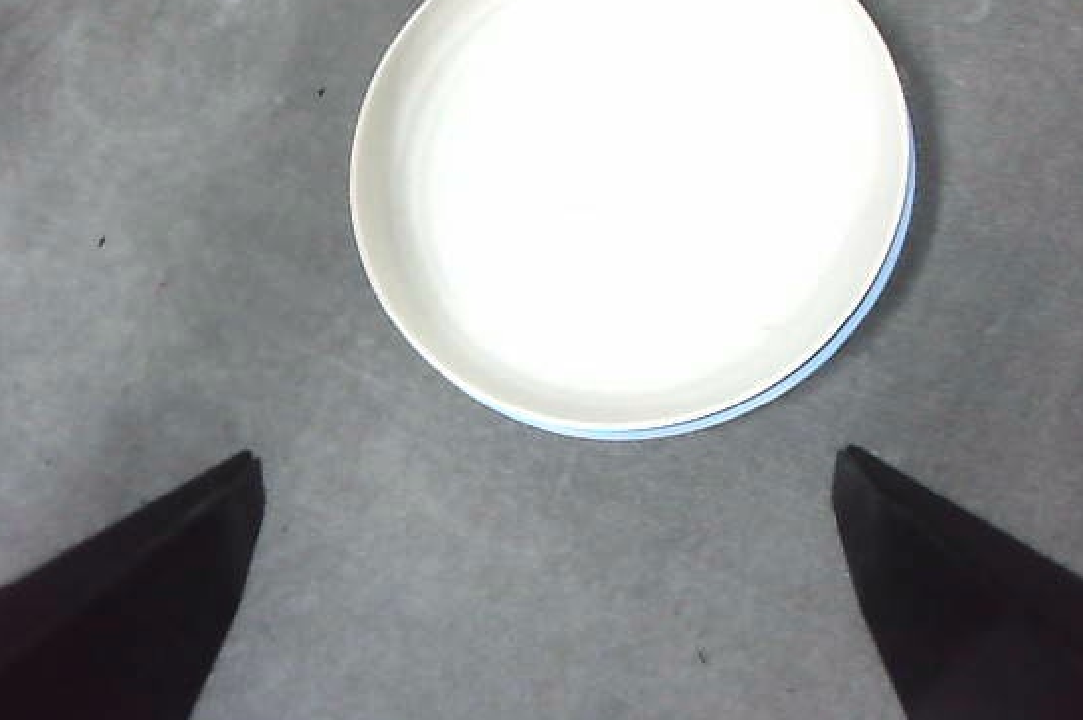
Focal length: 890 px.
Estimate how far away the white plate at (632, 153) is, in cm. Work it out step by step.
True size ≈ 21.4 cm
Edge pixels: (351, 172), (909, 172)
Apparent size = 909 - 351 = 558 px
Distance = focal length · true size / apparent size = 890 · 21.4 / 558 = 34.1 cm
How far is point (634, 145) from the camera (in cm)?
35.9
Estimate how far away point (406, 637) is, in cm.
31.8
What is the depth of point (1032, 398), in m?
0.29
